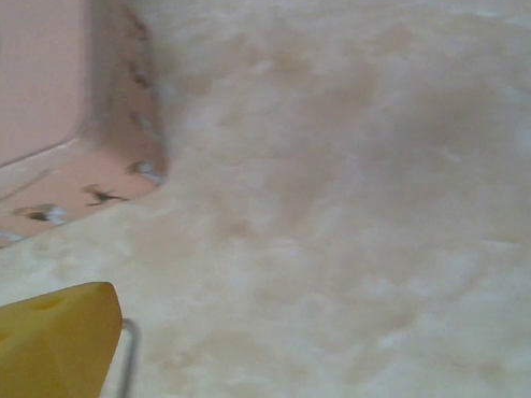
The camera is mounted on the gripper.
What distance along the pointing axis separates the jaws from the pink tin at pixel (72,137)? 5.8 inches
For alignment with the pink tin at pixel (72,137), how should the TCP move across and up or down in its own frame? left by 5.6 inches; down by 1.1 inches
